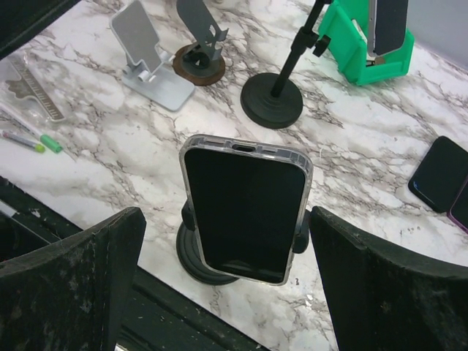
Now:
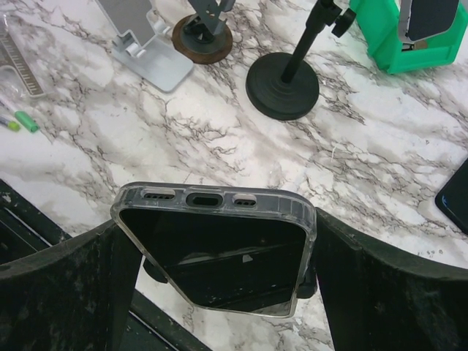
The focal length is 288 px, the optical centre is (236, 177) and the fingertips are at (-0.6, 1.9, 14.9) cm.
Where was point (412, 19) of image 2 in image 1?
[376, 40]
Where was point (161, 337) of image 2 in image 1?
[191, 325]
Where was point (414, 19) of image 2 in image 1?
[379, 39]
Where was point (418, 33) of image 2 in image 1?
[383, 49]
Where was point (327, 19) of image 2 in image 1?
[308, 43]
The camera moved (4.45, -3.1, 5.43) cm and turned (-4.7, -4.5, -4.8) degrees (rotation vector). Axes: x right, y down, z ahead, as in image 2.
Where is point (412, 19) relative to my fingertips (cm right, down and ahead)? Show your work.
Match in image 1: (376, 40)
Lens distortion: small
With the camera's turn undone = (376, 40) rotated by (4.7, 4.5, 4.8) degrees = (425, 17)
Disparity in x = 425 - 412 = 13 px
Pixels from centre = 425 - 236 = 189 px
Depth = (focal length * move right - pixels from centre * move ahead) / disparity = (288 * 4.45 - 189 * 5.43) / 13 = (1281.6 - 1026.27) / 13 = 255.33 / 13 = 19.6 cm
Right of the camera: about 12.1 cm
Down from the camera: about -10.9 cm
From the fingertips = (right, down, depth) - fingertips = (12.1, -10.9, 19.6) - (-0.6, 1.9, 14.9) = (12.7, -12.8, 4.7) cm
Between the fingers? no
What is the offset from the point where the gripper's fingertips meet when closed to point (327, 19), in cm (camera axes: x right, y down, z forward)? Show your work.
Match in image 1: (308, 43)
Lens distortion: small
With the camera's turn undone = (308, 43) rotated by (4.7, 4.5, 4.8) degrees = (349, 17)
Disparity in x = 349 - 327 = 22 px
Pixels from centre = 349 - 236 = 113 px
Depth = (focal length * move right - pixels from centre * move ahead) / disparity = (288 * 4.45 - 113 * 5.43) / 22 = (1281.6 - 613.59) / 22 = 668.01 / 22 = 30.4 cm
Right of the camera: about 9.8 cm
Down from the camera: about -17.0 cm
From the fingertips = (right, down, depth) - fingertips = (9.8, -17.0, 30.4) - (-0.6, 1.9, 14.9) = (10.4, -18.9, 15.5) cm
Between the fingers? no
